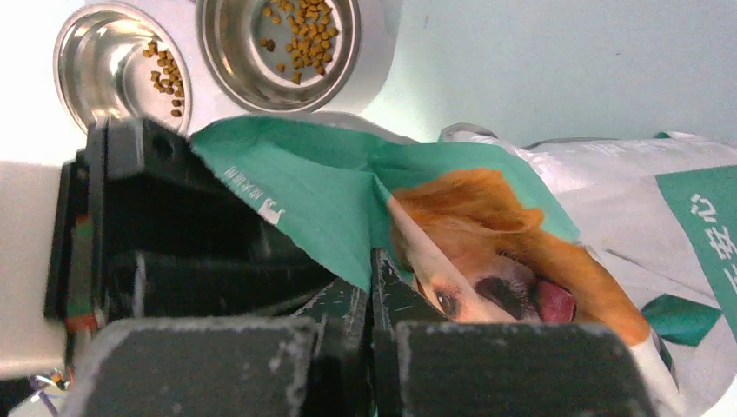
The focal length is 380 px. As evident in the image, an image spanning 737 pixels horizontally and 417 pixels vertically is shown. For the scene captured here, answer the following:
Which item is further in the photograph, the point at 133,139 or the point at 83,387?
the point at 133,139

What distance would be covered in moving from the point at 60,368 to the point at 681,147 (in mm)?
387

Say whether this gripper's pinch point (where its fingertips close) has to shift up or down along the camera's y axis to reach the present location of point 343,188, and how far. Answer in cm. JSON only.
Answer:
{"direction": "up", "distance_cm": 2.5}

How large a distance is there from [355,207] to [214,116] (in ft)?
0.793

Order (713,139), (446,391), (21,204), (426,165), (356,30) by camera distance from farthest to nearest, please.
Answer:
1. (713,139)
2. (356,30)
3. (426,165)
4. (21,204)
5. (446,391)

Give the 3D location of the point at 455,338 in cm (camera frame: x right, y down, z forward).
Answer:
(0.8, 1.2, 3.3)

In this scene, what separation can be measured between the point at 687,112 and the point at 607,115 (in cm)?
5.9

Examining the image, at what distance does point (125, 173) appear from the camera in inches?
4.35

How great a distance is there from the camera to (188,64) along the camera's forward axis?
0.307 meters

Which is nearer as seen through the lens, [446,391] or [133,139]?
[446,391]

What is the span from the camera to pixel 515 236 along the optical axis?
160 millimetres

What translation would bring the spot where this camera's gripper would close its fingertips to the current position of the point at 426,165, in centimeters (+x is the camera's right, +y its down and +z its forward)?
(2.4, -3.6, 1.0)

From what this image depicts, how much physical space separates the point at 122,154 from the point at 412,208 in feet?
0.351

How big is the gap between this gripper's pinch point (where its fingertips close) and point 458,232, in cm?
4.2

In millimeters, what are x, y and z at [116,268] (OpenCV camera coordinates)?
(-70, 16, 101)

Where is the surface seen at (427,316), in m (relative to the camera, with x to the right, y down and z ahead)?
(0.012, 0.023, 0.080)

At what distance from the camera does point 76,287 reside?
98 mm

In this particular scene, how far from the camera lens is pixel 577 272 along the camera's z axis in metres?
0.154

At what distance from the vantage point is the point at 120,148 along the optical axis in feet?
0.374

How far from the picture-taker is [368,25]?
30.9 centimetres

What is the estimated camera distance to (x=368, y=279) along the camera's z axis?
10.6 cm

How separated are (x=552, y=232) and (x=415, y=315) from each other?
0.099m

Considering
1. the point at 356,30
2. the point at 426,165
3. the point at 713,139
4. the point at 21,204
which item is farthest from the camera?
the point at 713,139

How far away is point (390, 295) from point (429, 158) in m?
0.082

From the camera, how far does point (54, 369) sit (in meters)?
0.096

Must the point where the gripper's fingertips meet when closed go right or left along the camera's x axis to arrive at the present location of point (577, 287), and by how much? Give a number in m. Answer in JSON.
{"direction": "right", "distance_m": 0.087}

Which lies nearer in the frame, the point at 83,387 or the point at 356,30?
the point at 83,387
